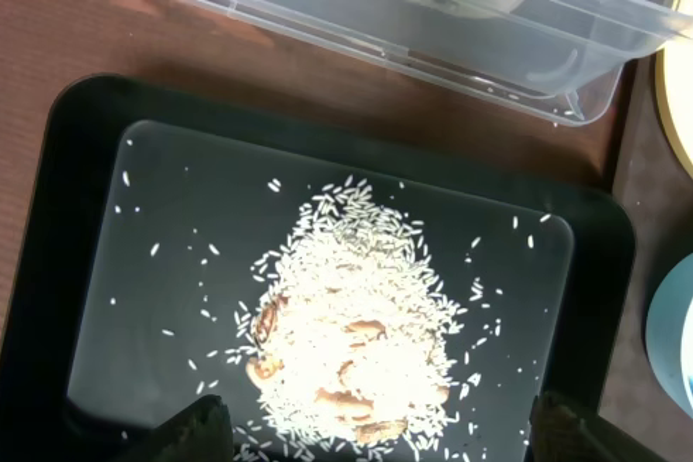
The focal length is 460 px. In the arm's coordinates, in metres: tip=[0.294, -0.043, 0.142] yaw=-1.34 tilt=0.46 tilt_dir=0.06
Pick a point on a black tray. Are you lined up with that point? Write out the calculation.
Black tray: at (52, 431)
Where the gripper would land: (351, 317)
Gap right in the picture ≈ -0.149 m
Gap up in the picture ≈ -0.058 m
Picture right, in the arm's axes = (cos(yaw), sin(yaw)) = (cos(-1.34), sin(-1.34)) = (0.229, -0.973)
Picture up, in the arm's axes = (-sin(yaw), cos(yaw)) = (0.973, 0.229)
Move = gap right × picture right + gap up × picture up = -0.149 × (0.229, -0.973) + (-0.058) × (0.973, 0.229) = (-0.091, 0.132) m
Target = tip + move = (0.294, -0.043) + (-0.091, 0.132) = (0.203, 0.089) m
Distance to move = √((-0.091)² + 0.132²) = 0.160 m
Lined up (within 0.02 m)? 0.160 ≥ 0.02, so no
